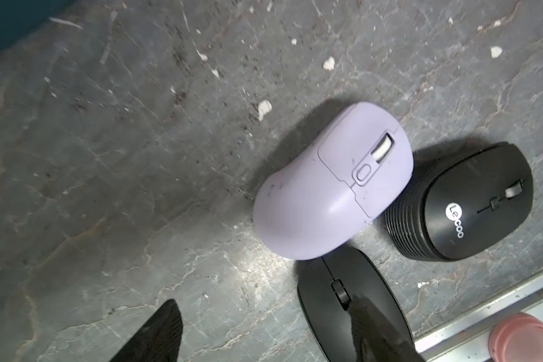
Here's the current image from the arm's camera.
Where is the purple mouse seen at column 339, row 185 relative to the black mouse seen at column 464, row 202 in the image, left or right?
left
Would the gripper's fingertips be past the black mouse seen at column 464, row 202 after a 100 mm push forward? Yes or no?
yes
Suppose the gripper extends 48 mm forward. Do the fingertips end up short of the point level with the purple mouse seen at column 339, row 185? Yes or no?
yes
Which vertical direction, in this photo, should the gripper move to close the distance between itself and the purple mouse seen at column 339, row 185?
up
